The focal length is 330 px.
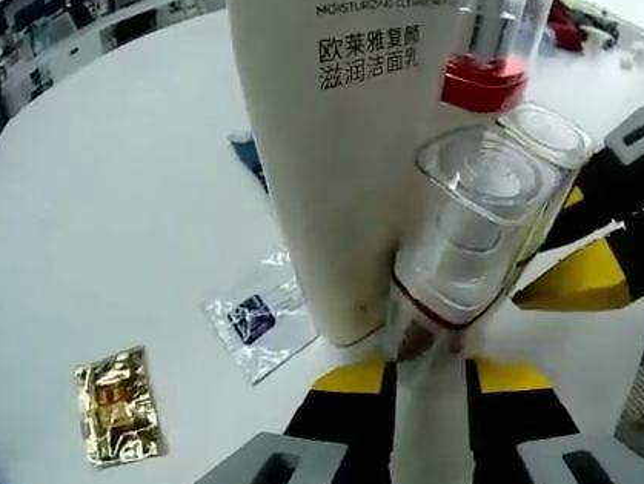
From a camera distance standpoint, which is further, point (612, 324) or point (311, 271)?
point (612, 324)

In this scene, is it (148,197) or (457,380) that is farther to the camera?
(148,197)

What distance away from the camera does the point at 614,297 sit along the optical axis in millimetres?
74

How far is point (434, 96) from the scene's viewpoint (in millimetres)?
66

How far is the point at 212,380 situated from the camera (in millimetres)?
153

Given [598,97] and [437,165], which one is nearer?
[437,165]

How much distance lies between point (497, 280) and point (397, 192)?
0.032m

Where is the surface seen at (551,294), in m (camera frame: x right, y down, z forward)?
(0.080, 0.021, 0.094)

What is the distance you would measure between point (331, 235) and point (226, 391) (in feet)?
0.389

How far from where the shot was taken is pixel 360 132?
2.35 inches

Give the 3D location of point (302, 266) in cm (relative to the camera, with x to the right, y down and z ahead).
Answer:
(-0.6, 0.7, 8.9)

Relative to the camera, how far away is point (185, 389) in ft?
0.494

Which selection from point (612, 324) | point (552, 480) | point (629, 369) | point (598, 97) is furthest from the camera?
point (598, 97)

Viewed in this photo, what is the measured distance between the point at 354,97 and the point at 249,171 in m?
0.211

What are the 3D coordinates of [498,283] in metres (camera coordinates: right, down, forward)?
(0.042, 0.011, 0.070)

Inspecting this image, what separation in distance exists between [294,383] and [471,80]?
147mm

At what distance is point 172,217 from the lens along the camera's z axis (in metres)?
0.229

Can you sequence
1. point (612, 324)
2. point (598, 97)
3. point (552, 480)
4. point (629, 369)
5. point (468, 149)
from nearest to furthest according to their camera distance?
point (552, 480), point (468, 149), point (629, 369), point (612, 324), point (598, 97)

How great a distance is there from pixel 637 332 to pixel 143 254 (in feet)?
1.112

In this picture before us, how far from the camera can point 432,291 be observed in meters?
0.077

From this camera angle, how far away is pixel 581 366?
129 mm

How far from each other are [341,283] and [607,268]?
0.088 metres

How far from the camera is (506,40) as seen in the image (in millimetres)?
69
